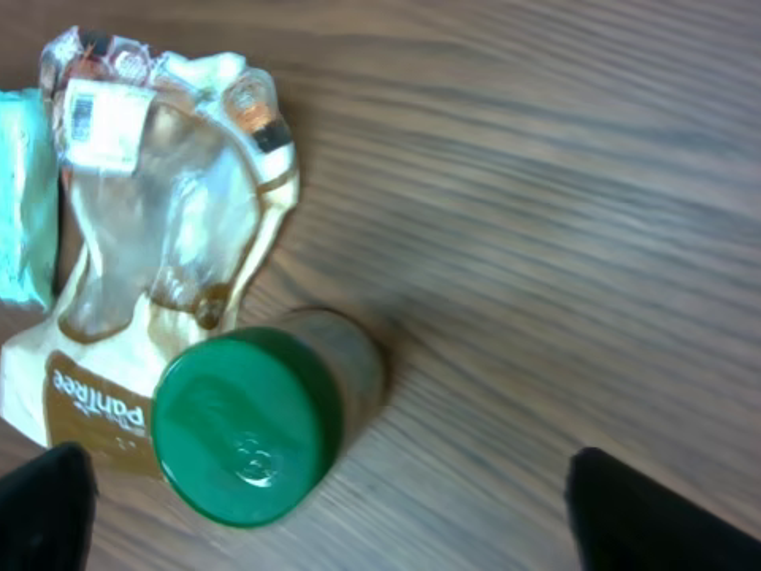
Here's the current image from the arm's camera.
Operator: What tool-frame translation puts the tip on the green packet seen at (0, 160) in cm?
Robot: left 18.6 centimetres, then up 1.7 centimetres, then forward 20.4 centimetres
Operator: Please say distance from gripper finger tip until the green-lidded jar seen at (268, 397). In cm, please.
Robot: 7.3 centimetres
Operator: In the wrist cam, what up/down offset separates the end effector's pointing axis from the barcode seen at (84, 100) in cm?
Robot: up 4.9 centimetres
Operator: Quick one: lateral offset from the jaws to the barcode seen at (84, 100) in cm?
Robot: left 12.5 centimetres
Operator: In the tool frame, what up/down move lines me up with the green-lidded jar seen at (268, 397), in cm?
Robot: down 3.0 centimetres
